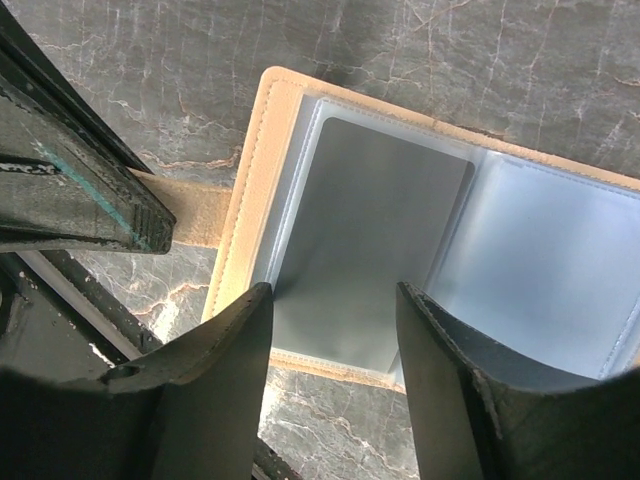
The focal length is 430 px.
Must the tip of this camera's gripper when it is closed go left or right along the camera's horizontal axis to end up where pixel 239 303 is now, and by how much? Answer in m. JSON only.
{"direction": "left", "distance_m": 0.027}

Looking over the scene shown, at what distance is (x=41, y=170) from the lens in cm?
11.2

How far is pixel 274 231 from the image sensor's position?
14.4 centimetres

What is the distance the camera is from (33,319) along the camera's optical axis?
0.278 meters

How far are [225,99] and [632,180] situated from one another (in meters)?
0.164

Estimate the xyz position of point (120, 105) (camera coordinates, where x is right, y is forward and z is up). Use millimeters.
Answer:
(-104, 229, 70)

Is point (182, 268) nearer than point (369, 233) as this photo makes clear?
No

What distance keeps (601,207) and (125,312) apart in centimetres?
23.5

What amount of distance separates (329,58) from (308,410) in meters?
0.153

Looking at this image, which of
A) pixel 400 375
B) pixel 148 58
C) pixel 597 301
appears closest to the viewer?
pixel 597 301

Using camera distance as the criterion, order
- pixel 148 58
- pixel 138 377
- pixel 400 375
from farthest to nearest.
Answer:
pixel 148 58
pixel 400 375
pixel 138 377

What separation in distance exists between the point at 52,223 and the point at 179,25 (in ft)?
0.427

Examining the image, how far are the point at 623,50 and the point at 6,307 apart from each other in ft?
1.141

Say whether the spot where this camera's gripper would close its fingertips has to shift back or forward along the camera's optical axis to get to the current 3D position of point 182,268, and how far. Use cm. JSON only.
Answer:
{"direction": "forward", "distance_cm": 7.1}

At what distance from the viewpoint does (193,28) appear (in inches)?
8.00

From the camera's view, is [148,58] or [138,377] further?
[148,58]

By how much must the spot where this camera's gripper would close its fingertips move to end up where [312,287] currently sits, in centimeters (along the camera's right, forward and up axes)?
(-0.8, -0.1, 0.1)

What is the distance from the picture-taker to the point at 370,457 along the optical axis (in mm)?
184

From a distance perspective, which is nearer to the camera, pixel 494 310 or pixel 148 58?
pixel 494 310

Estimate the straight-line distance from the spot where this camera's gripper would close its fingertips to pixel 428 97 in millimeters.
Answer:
80

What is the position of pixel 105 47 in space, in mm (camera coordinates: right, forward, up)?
(-112, 230, 101)

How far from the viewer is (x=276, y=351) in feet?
0.511

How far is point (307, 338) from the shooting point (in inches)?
6.06

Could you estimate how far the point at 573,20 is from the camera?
0.136 m

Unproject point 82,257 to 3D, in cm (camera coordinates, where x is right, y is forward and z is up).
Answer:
(-13.7, 25.4, -1.0)

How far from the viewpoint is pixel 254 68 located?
19.1 cm
